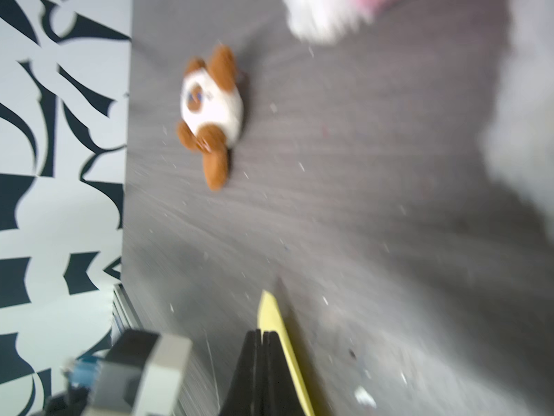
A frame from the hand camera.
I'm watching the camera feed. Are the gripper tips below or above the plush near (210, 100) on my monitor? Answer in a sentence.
The gripper tips appear below the plush near (210, 100) in the photo.
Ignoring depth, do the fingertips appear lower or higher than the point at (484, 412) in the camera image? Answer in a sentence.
In the camera image, the fingertips appear higher than the point at (484, 412).
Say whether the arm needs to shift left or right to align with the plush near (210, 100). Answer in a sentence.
Measured against the claw, the plush near (210, 100) lies left.
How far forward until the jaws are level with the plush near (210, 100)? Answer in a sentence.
To be level with the plush near (210, 100), the gripper must still advance 0.149 metres.
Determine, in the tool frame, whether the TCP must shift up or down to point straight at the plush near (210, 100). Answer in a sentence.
In the gripper frame, the vertical direction toward the plush near (210, 100) is up.
